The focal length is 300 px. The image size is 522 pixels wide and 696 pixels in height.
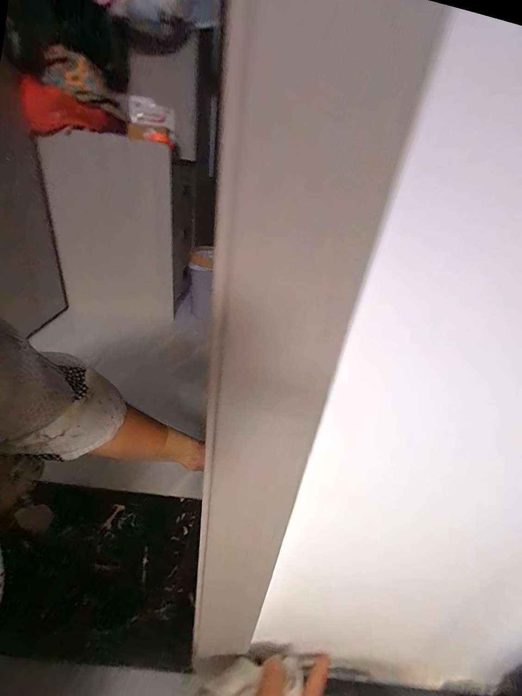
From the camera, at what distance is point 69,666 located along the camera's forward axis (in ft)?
1.432

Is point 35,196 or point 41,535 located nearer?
point 41,535

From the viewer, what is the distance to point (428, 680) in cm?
39.4

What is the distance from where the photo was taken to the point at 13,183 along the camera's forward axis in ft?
3.597

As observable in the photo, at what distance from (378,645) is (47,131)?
1.578 m

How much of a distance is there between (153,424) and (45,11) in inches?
47.44

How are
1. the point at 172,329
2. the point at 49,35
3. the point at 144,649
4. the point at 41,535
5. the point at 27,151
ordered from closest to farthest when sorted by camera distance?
the point at 144,649, the point at 41,535, the point at 49,35, the point at 27,151, the point at 172,329

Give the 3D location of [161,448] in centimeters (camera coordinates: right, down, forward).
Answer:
(-15.3, 15.5, 45.8)

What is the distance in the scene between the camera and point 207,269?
4.505 ft

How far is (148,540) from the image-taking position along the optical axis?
59.5 centimetres

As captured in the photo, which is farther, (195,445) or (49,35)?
(49,35)

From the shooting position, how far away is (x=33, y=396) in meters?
0.296

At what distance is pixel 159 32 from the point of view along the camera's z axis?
105.7 cm

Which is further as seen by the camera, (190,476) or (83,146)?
(83,146)

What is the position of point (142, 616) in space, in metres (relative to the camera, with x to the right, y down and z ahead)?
(-0.198, 0.448, 0.498)

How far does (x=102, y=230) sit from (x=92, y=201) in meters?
0.115

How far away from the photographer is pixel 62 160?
1.106 m

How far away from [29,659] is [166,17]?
1669mm

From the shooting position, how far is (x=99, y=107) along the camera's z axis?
98.4cm

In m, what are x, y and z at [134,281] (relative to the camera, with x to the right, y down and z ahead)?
(-0.582, -0.309, 1.378)

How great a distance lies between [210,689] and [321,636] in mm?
141

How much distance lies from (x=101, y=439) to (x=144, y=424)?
77 millimetres

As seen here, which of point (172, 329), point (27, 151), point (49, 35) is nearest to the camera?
point (49, 35)
